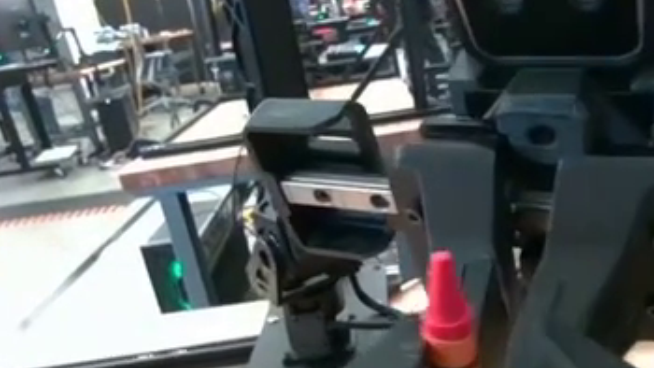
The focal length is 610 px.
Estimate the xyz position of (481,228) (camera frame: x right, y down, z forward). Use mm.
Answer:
(36, 10, 136)

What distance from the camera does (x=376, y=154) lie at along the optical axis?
189 millimetres

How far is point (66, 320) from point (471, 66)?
9.617ft

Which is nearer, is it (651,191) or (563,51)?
(651,191)

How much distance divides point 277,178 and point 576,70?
9.7cm

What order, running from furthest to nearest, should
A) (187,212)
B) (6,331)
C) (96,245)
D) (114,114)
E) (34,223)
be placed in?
(114,114) → (34,223) → (96,245) → (6,331) → (187,212)

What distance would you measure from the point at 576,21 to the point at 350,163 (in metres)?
0.08

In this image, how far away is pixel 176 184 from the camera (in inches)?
61.94

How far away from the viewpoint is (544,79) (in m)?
0.16

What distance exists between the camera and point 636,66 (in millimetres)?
148

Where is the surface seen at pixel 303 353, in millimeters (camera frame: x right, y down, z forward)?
(-19, 148, 526)

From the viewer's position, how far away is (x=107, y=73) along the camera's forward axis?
552.7cm

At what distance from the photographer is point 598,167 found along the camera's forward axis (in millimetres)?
125

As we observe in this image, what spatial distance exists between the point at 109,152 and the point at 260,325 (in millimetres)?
5253

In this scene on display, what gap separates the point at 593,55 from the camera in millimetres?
151

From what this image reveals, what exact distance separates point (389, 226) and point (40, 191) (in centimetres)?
540.1

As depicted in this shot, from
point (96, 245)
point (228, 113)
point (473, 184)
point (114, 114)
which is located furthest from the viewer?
point (114, 114)

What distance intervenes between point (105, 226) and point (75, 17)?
2308mm

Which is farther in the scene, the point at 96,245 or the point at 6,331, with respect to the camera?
the point at 96,245

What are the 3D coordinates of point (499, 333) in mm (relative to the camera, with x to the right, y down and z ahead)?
(39, 34, 131)

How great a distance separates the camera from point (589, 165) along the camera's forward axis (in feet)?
0.41

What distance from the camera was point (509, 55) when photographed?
0.16 meters
